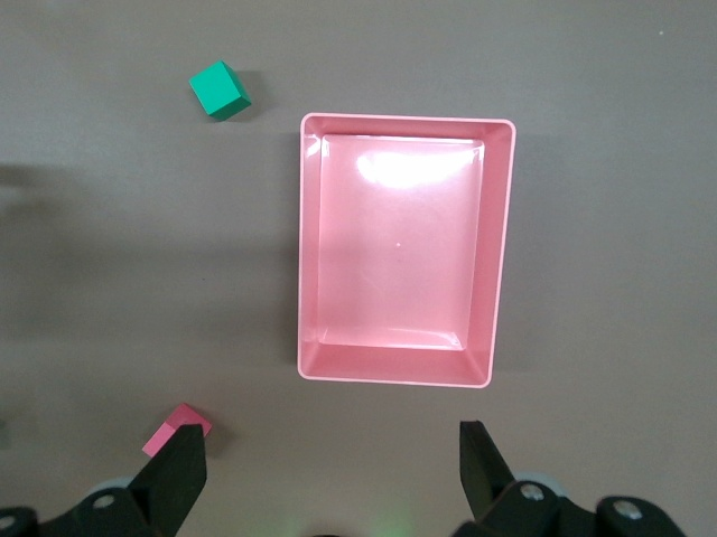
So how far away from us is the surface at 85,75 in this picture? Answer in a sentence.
The distance between the camera and the surface at 85,75 comes out to 580 millimeters.
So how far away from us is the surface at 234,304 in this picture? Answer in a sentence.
The distance between the camera and the surface at 234,304 comes out to 633 millimeters.
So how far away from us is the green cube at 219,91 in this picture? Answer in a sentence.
The distance between the camera and the green cube at 219,91 comes out to 526 millimeters.
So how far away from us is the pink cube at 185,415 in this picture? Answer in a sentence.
The distance between the camera and the pink cube at 185,415 comes out to 653 millimeters.
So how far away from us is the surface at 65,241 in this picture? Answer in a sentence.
The distance between the camera and the surface at 65,241 comes out to 626 millimeters.
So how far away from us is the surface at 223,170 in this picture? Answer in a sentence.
The distance between the camera and the surface at 223,170 comes out to 597 millimeters.
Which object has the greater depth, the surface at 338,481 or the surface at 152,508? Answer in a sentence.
Comparing the surface at 338,481 with the surface at 152,508, the object at greater depth is the surface at 338,481.
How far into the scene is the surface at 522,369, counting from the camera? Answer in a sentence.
The surface at 522,369 sits 633 millimeters from the camera.
